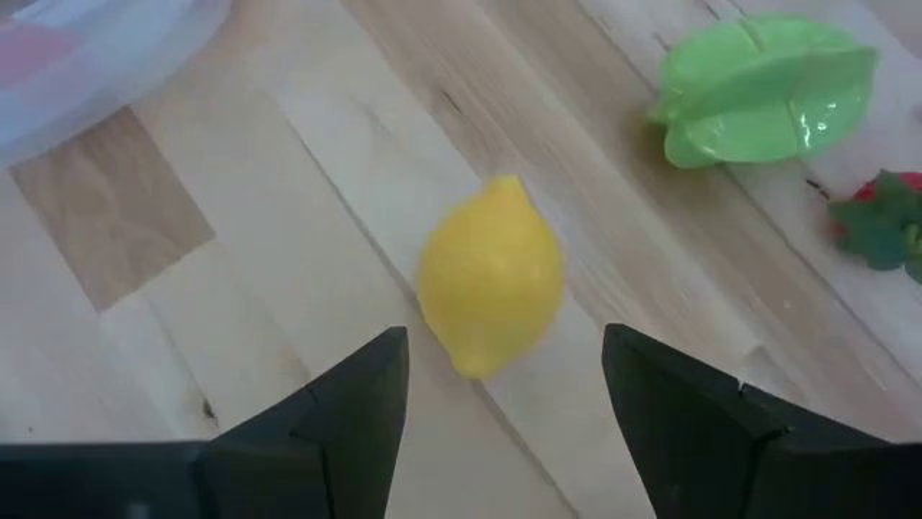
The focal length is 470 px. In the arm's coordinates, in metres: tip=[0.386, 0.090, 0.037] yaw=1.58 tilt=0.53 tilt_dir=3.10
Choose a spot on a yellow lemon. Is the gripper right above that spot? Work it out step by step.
Yellow lemon: at (490, 274)
Spot straight below the gripper: (499, 341)
Gap right in the picture ~ -0.003 m
Gap up in the picture ~ 0.018 m
Picture right, in the arm's axes = (cos(yaw), sin(yaw)) = (cos(1.58), sin(1.58)) = (-0.009, 1.000)
Picture up, in the arm's axes = (-sin(yaw), cos(yaw)) = (-1.000, -0.009)
Move = gap right * picture right + gap up * picture up = -0.003 * (-0.009, 1.000) + 0.018 * (-1.000, -0.009) = (-0.018, -0.003) m
New position = tip + move = (0.386, 0.090) + (-0.018, -0.003) = (0.368, 0.087) m
Distance to move = sqrt((-0.018)**2 + (-0.003)**2) = 0.018 m
Lined up (within 0.02 m)? 0.018 < 0.02, so yes
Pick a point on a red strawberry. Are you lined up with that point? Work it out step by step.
Red strawberry: at (880, 216)
Spot straight below the gripper: (499, 341)
Gap right in the picture ~ 0.126 m
Gap up in the picture ~ 0.041 m
Picture right, in the arm's axes = (cos(yaw), sin(yaw)) = (cos(1.58), sin(1.58)) = (-0.009, 1.000)
Picture up, in the arm's axes = (-sin(yaw), cos(yaw)) = (-1.000, -0.009)
Move = gap right * picture right + gap up * picture up = 0.126 * (-0.009, 1.000) + 0.041 * (-1.000, -0.009) = (-0.042, 0.126) m
New position = tip + move = (0.386, 0.090) + (-0.042, 0.126) = (0.344, 0.216) m
Distance to move = sqrt((-0.042)**2 + 0.126**2) = 0.133 m
Lined up (within 0.02 m)? 0.133 >= 0.02, so no
